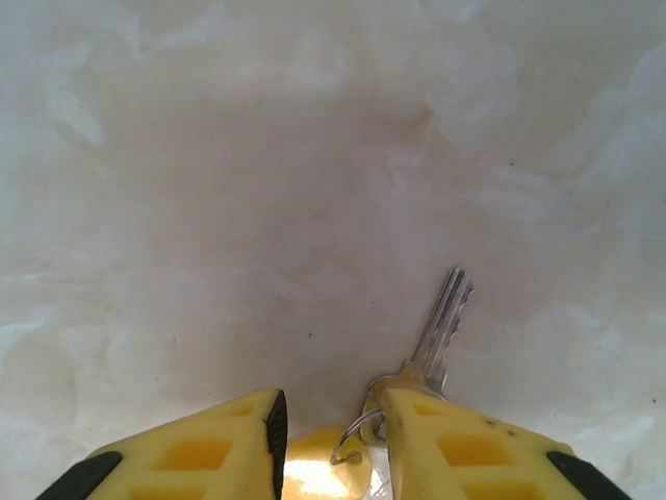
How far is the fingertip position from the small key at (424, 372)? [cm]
2.9 cm.
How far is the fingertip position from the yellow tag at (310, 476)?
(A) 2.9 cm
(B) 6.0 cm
(A)
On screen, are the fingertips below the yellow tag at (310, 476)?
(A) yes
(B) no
(B)
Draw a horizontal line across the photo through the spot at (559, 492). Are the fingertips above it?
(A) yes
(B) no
(A)
